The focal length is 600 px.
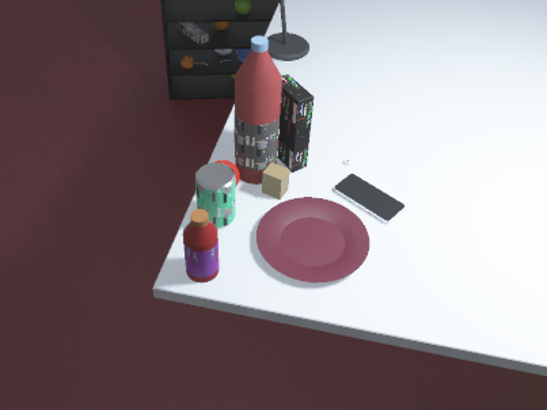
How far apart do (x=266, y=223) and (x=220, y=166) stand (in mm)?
142

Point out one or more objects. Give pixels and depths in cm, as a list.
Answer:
- bottle (257, 113): 112.8 cm
- plate (312, 239): 115.1 cm
- box (295, 124): 119.8 cm
- phone (369, 198): 123.0 cm

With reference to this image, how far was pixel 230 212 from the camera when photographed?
114.8 cm

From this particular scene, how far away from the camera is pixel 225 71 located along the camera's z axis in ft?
9.07

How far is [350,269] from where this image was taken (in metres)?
1.09

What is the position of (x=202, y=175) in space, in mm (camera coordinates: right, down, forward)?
(-129, -53, 1107)

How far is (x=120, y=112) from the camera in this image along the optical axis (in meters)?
2.75

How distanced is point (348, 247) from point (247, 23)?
1.94m

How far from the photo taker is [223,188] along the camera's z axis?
1092mm

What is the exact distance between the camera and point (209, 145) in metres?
2.61

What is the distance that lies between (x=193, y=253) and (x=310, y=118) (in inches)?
14.88

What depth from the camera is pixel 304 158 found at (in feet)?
4.19

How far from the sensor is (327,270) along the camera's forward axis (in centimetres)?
109.1

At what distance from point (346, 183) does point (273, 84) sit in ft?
0.93

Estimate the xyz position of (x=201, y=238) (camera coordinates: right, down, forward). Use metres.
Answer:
(-0.119, 0.055, 1.001)
